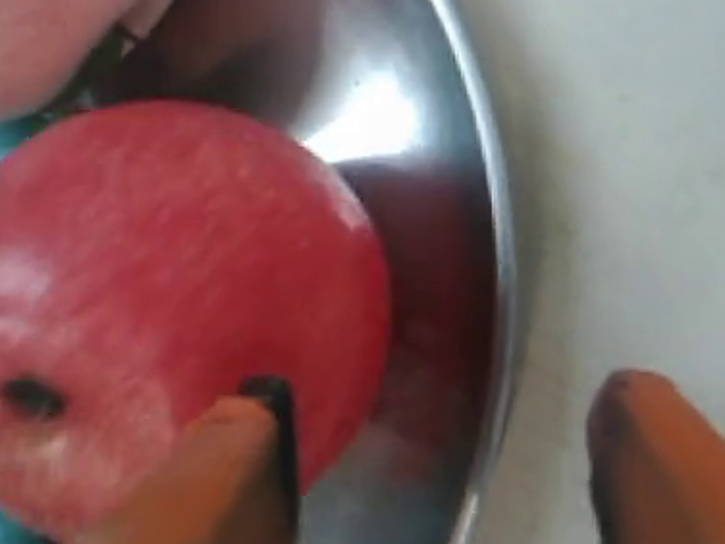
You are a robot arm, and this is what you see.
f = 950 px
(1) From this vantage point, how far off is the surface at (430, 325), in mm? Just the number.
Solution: 188
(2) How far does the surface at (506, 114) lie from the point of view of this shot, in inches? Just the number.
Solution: 7.5
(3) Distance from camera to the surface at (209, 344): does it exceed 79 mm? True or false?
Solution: true
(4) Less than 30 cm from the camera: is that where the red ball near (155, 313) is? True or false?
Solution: true
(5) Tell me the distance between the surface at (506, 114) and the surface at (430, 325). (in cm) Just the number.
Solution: 4.5
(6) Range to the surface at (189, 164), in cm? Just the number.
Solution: 14.4
